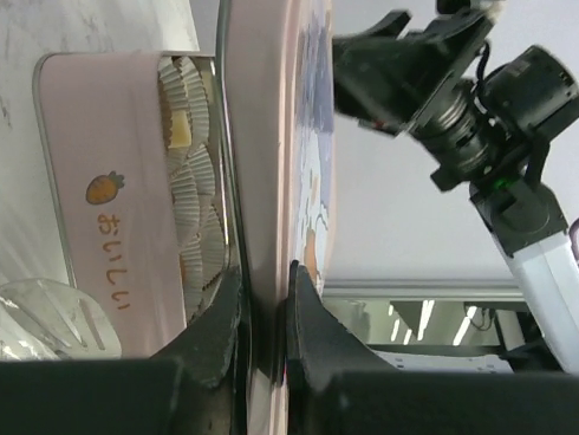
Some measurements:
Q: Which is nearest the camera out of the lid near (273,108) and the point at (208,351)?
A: the point at (208,351)
